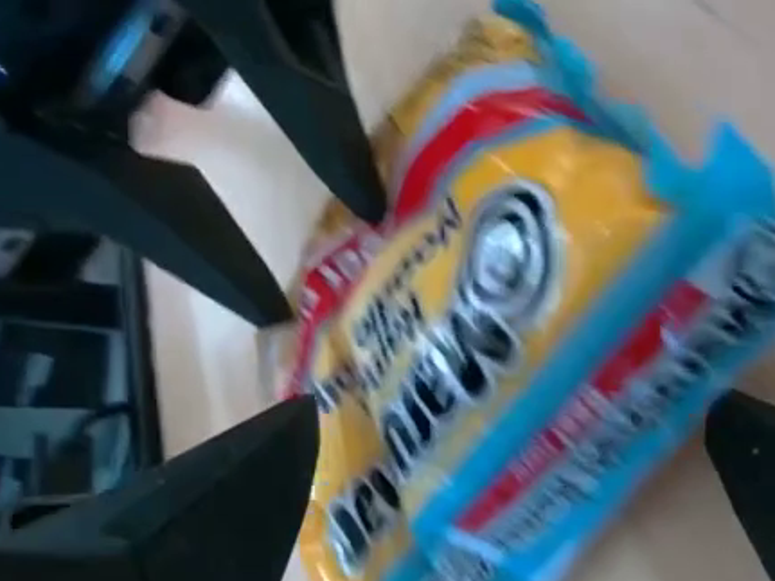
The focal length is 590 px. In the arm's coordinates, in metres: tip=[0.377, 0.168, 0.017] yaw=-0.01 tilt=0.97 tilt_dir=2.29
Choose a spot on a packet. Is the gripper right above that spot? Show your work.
Packet: pixel (534, 322)
Where the gripper would land: (526, 421)
Offset right in the image ~ 0.014 m
Offset up in the image ~ 0.013 m
Image right, in the arm's axes = (cos(yaw), sin(yaw)) = (cos(-0.01), sin(-0.01)) = (1.000, -0.010)
Image up, in the arm's axes = (-sin(yaw), cos(yaw)) = (0.010, 1.000)
Move = offset right * image right + offset up * image up = 0.014 * (1.000, -0.010) + 0.013 * (0.010, 1.000) = (0.014, 0.013) m
Target = tip + move = (0.377, 0.168) + (0.014, 0.013) = (0.391, 0.181) m
Length of the move = sqrt(0.014**2 + 0.013**2) = 0.019 m
Lined up (within 0.02 m)? 0.019 < 0.02, so yes
